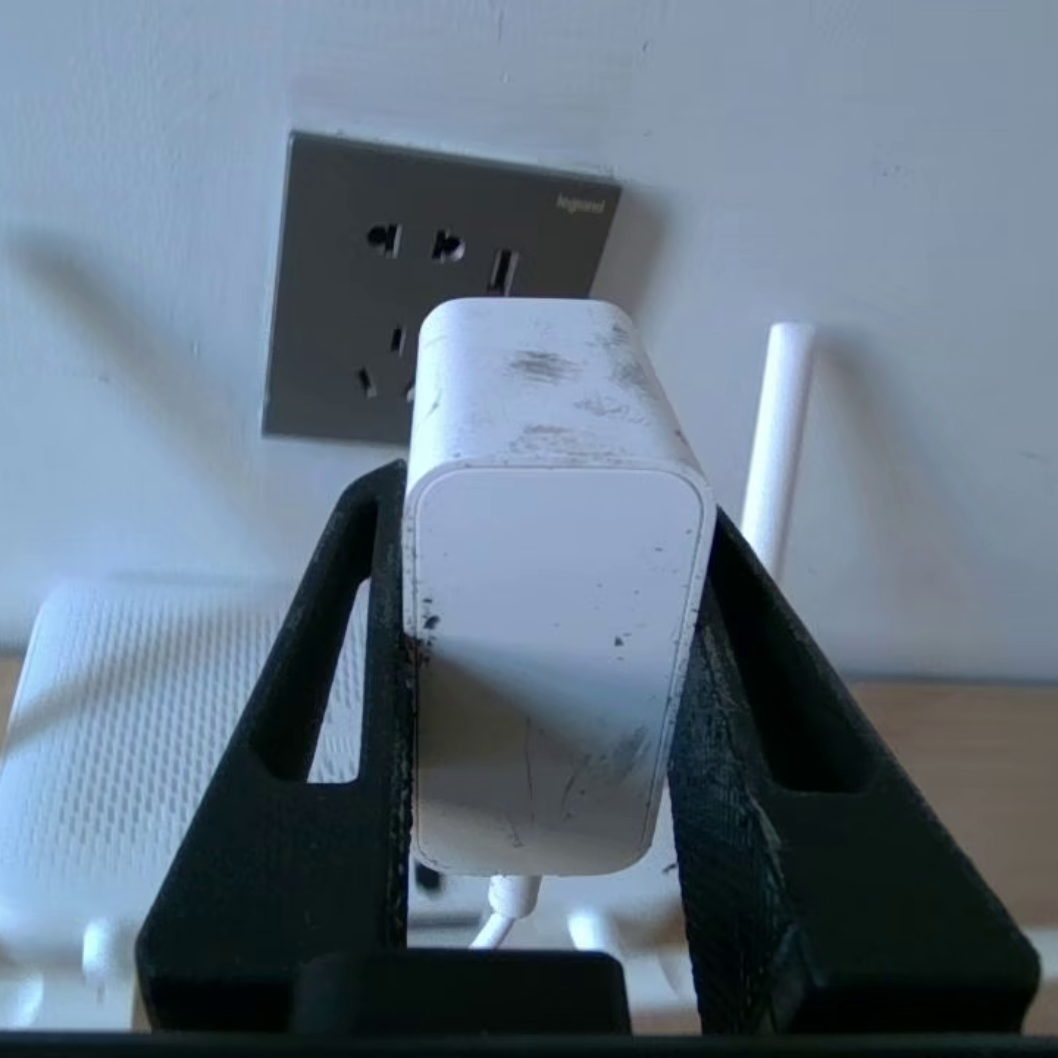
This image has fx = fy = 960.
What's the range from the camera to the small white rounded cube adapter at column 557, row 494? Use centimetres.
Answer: Roughly 9.2 cm.
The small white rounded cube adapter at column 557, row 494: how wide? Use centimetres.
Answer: Looks like 3.0 cm.
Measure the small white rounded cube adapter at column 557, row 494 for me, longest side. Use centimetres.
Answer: That's around 7.4 cm.
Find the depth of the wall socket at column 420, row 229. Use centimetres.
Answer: About 25.6 cm.
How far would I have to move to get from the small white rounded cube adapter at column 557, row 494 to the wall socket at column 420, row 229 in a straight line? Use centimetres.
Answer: Roughly 18.3 cm.
